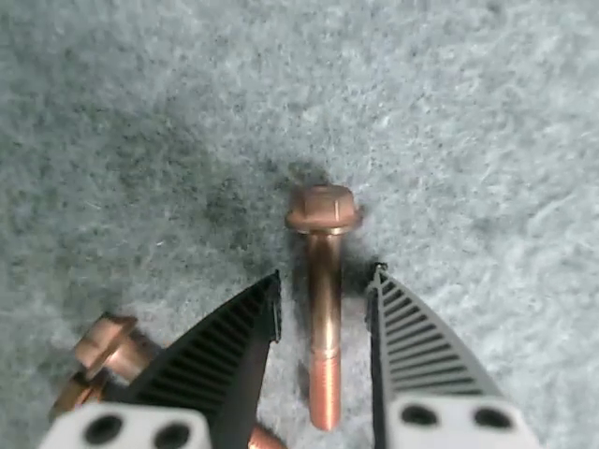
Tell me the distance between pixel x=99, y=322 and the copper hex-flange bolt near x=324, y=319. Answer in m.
0.06
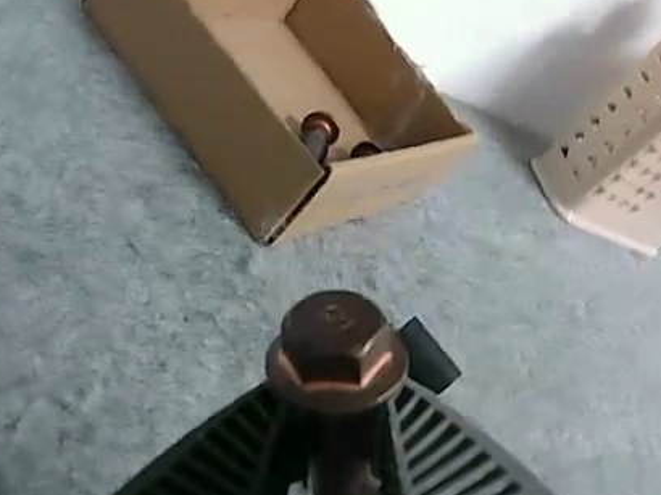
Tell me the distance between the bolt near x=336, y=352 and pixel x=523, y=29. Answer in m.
0.49
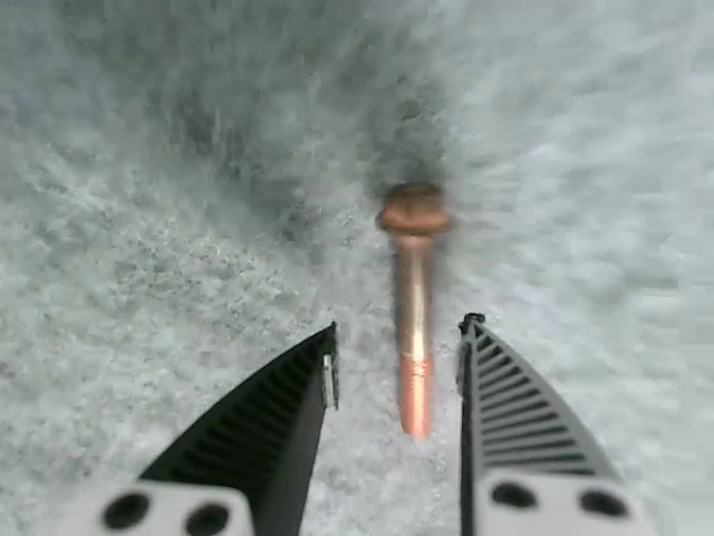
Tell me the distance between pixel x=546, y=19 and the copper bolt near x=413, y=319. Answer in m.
0.08
